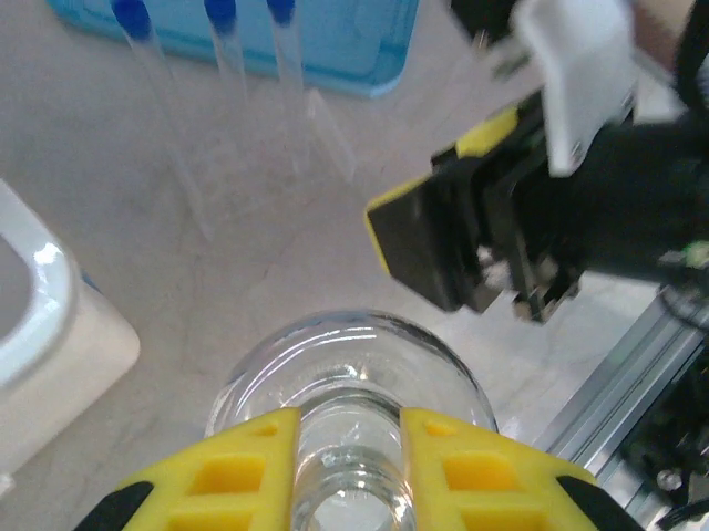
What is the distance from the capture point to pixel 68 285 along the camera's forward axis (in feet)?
0.527

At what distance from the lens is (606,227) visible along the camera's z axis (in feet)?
0.459

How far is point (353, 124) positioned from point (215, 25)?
0.187 meters

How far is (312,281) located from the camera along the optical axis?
34.9cm

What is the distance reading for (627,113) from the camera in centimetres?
16.7

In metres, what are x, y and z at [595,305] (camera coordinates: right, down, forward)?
(0.212, 0.033, 0.370)

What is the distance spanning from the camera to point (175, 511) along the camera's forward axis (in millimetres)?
57

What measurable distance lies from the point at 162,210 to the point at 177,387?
14.1cm

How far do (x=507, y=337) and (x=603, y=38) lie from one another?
256 millimetres

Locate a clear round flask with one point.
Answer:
[355,371]

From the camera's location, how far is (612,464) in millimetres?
330

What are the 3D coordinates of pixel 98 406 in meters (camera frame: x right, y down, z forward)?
(-0.177, 0.099, 0.305)

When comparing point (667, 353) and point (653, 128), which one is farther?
point (667, 353)

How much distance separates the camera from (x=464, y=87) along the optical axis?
422 millimetres

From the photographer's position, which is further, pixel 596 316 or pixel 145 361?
pixel 596 316

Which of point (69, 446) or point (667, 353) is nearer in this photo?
point (69, 446)

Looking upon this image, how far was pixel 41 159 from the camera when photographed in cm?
35.3

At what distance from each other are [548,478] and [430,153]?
0.363 m
